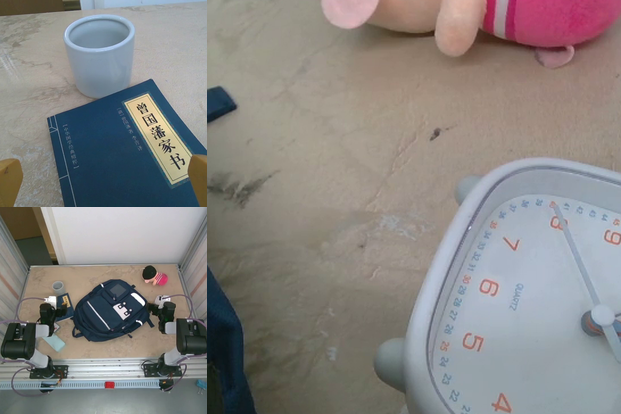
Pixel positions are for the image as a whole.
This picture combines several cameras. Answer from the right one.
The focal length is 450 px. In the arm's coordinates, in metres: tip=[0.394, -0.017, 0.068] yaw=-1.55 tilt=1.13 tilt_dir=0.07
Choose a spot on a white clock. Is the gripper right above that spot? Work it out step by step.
White clock: at (573, 332)
Spot straight below the gripper: (445, 408)
Offset right in the picture ≈ 0.032 m
Offset up in the picture ≈ 0.019 m
Picture right, in the arm's axes = (cos(yaw), sin(yaw)) = (cos(-1.55), sin(-1.55)) = (0.021, -1.000)
Picture up, in the arm's axes = (-sin(yaw), cos(yaw)) = (1.000, 0.021)
Move = offset right × picture right + offset up × picture up = 0.032 × (0.021, -1.000) + 0.019 × (1.000, 0.021) = (0.020, -0.032) m
Target = tip + move = (0.394, -0.017) + (0.020, -0.032) = (0.414, -0.049) m
Length of the move = √(0.020² + (-0.032)²) = 0.038 m
Lined up (within 0.02 m)? 0.038 ≥ 0.02, so no
